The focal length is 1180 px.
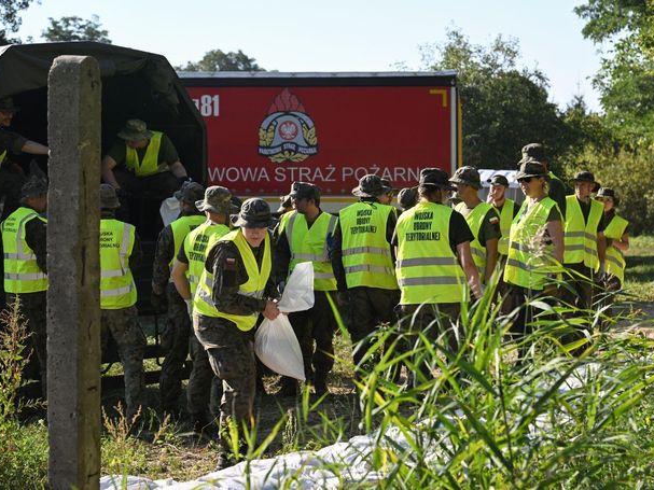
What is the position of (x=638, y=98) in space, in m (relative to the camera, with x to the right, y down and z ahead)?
(11.20, -5.27, 42.37)

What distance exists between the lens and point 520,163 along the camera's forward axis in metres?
8.94

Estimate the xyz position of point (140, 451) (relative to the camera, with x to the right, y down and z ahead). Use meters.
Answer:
(-1.14, 1.27, 7.23)

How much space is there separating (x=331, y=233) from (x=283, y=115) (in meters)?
7.48

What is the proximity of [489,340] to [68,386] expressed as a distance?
171 cm

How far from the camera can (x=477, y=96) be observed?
38.3 meters

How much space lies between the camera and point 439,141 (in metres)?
16.9

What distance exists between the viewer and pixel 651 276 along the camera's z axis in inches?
876

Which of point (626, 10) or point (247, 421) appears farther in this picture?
point (626, 10)

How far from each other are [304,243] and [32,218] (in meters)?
2.46

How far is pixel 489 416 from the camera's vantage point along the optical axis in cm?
394

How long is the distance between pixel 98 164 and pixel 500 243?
7075 millimetres

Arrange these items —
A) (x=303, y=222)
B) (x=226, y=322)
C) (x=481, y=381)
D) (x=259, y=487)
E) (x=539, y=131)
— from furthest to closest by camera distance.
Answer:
(x=539, y=131) → (x=303, y=222) → (x=226, y=322) → (x=259, y=487) → (x=481, y=381)

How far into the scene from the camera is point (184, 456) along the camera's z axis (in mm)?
7704

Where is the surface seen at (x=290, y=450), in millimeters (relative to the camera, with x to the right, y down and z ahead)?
(-202, 1133, 6484)

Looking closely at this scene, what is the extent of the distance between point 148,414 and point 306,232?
2112 millimetres

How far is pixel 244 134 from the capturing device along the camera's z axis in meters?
17.3

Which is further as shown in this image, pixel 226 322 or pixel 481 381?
pixel 226 322

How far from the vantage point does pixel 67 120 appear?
451cm

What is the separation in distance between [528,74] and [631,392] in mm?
36686

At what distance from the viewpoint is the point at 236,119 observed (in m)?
17.3

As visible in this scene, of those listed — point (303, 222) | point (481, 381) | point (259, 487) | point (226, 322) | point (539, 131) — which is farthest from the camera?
point (539, 131)

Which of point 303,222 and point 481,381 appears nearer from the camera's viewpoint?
point 481,381
